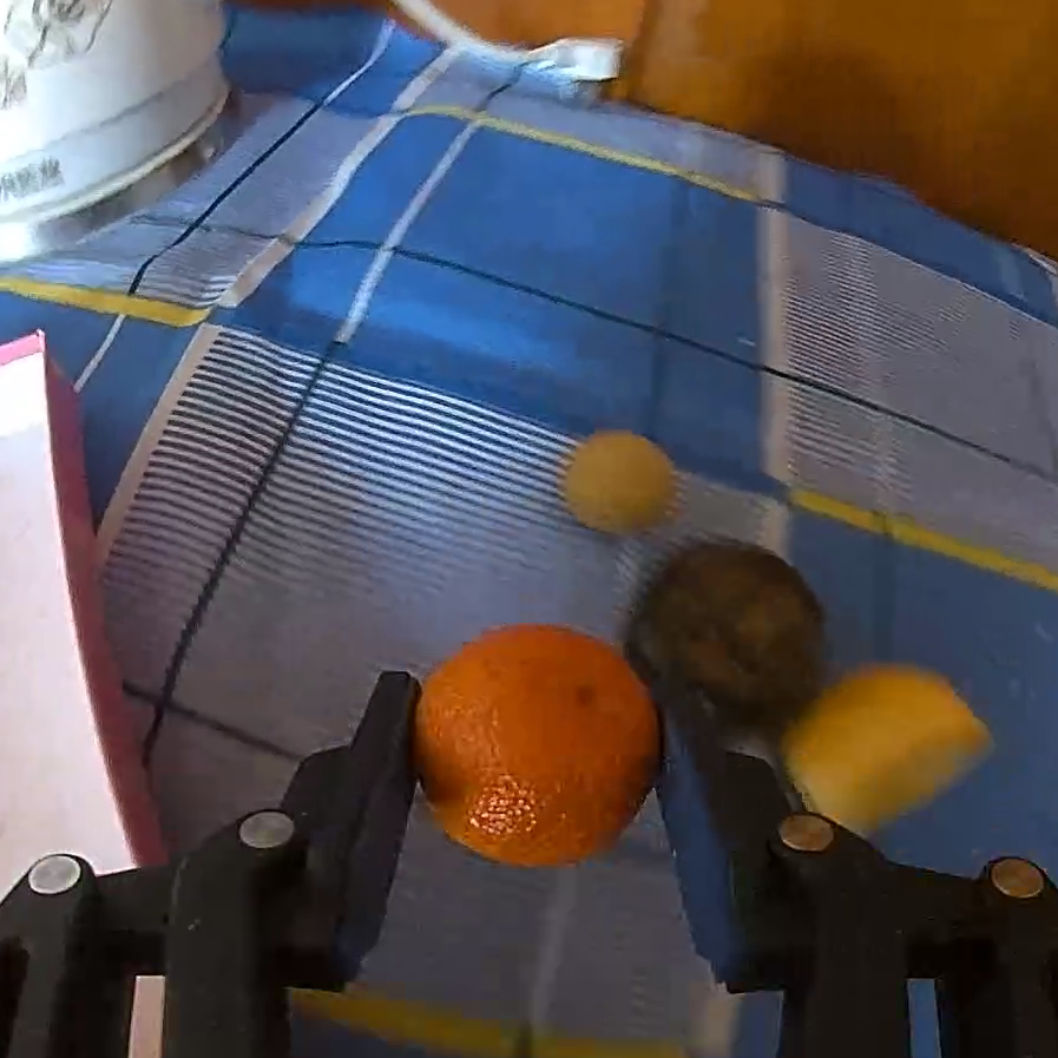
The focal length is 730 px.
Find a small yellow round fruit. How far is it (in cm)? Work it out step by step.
Pixel: (617, 483)
Endpoints: (559, 483), (678, 483)
Apparent size = 678 - 559 = 119 px
Real size ≈ 3.0 cm
Distance = focal length × real size / apparent size = 730 × 3.0 / 119 = 18.4 cm
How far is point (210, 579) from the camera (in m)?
0.159
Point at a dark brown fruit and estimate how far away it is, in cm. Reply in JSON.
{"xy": [725, 636], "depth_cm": 15.0}
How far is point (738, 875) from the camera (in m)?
0.069
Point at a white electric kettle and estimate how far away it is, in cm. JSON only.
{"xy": [30, 23], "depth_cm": 15.0}
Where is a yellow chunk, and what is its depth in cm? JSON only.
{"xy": [879, 754], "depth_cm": 14.2}
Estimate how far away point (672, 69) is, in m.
0.323
